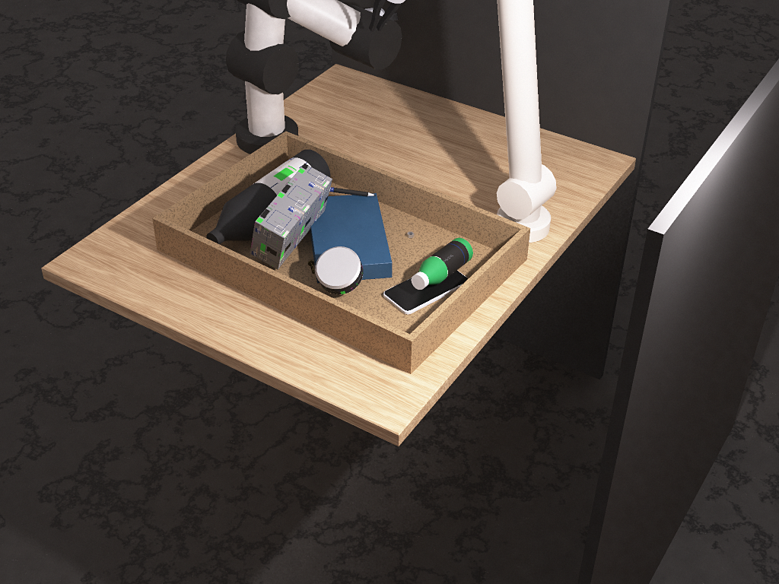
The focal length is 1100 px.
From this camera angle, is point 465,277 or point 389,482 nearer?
point 465,277

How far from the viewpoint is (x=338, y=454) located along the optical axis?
2.63m

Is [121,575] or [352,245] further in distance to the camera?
[121,575]

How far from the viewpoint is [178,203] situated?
2.14 meters

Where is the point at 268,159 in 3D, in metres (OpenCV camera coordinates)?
(-0.254, -0.280, 2.317)

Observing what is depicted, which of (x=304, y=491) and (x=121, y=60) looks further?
(x=121, y=60)

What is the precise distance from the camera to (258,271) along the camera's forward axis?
1984 millimetres

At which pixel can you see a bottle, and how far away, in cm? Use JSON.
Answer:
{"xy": [443, 263], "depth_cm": 202.1}

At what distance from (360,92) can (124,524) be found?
114.4cm

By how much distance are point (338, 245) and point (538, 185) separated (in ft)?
1.32

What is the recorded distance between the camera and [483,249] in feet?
7.06

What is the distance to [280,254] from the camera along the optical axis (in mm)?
2043

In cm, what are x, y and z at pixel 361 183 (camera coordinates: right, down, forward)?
(-5.8, -22.5, 227.8)

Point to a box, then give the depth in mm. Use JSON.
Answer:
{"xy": [354, 233], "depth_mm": 2128}

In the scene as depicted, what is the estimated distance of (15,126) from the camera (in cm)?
378.7

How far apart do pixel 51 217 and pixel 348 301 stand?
5.503 ft

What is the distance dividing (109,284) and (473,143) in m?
0.88

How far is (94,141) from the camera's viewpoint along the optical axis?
371.7 cm

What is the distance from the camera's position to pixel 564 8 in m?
2.32
